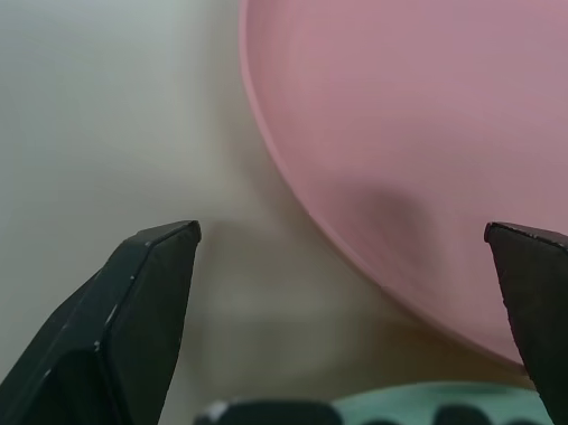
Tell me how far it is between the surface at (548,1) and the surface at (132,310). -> They're about 22.2 centimeters apart.
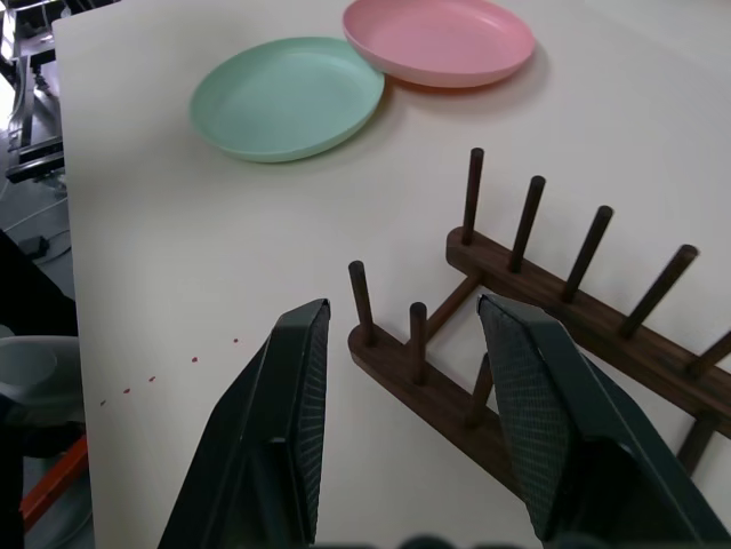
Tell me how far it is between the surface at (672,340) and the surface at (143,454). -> They're about 31.7 centimeters apart.
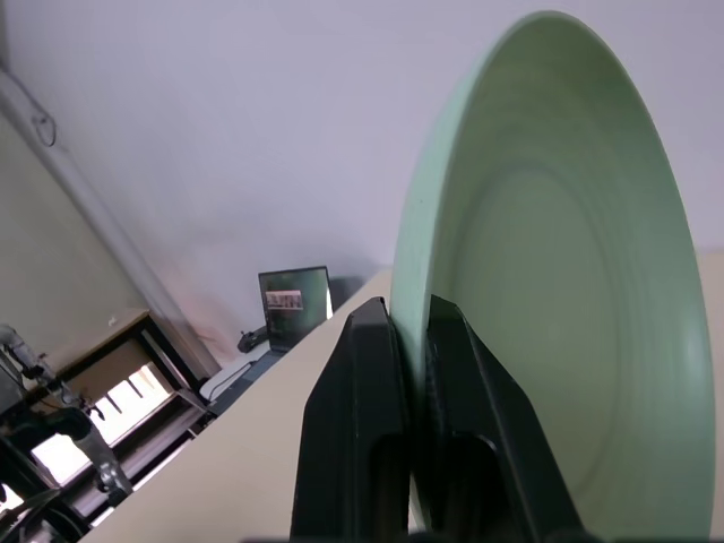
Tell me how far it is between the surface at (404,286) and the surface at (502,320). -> They're about 7.3 centimeters apart.
